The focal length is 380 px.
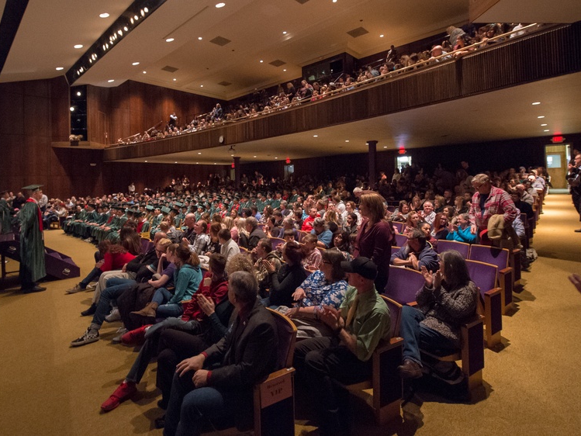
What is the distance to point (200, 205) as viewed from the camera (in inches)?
458

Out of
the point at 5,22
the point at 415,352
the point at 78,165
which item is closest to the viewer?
the point at 415,352

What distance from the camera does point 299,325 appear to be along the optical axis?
2.67 m

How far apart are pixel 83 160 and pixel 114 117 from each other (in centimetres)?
290

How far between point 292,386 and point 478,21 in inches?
224

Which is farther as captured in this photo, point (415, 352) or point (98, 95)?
point (98, 95)

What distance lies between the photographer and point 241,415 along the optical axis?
6.54 ft

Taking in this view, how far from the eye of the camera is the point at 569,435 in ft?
7.48

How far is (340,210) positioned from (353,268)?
568 cm

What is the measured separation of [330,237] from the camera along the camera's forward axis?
508 cm

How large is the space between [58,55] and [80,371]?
14.5 metres

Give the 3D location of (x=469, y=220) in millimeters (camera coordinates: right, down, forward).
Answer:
(2326, 37, 5058)

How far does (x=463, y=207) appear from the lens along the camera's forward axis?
274 inches

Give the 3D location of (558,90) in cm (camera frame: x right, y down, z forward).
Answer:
(440, -211, 649)

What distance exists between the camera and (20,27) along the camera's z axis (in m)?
9.83

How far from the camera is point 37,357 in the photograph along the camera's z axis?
3372 mm

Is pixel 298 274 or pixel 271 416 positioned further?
pixel 298 274

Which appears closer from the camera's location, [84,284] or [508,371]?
[508,371]

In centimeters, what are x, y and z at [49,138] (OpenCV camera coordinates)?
(-1151, -379, 1717)

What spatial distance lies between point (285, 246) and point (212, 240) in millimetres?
1961

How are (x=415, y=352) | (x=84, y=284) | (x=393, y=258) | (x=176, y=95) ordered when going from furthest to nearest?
1. (x=176, y=95)
2. (x=84, y=284)
3. (x=393, y=258)
4. (x=415, y=352)

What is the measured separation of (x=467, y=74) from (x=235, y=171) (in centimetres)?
1150

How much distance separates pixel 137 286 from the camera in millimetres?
3553
